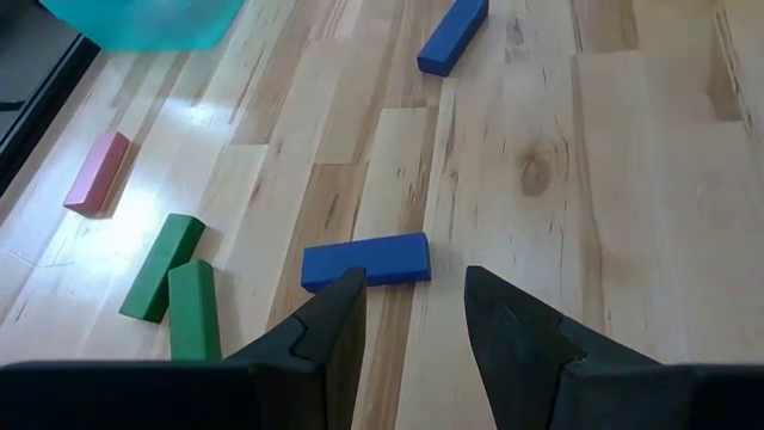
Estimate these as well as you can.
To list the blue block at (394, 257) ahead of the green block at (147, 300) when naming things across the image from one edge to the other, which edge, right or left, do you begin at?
Right
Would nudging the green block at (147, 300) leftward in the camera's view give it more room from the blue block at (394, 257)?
Yes
